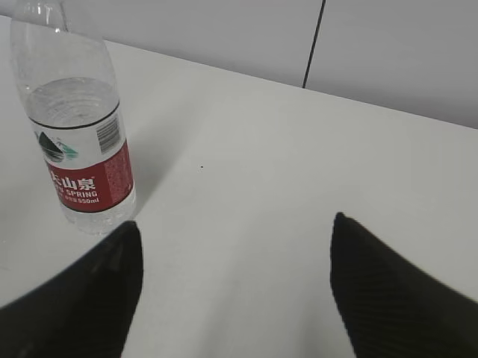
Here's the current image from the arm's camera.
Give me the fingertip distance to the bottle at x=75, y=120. 176 millimetres
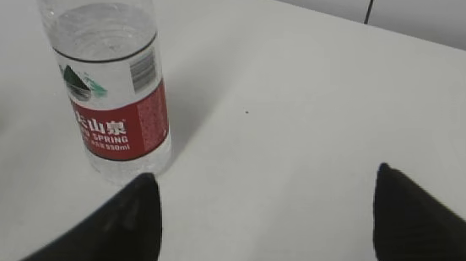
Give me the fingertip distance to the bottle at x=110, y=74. 166 millimetres
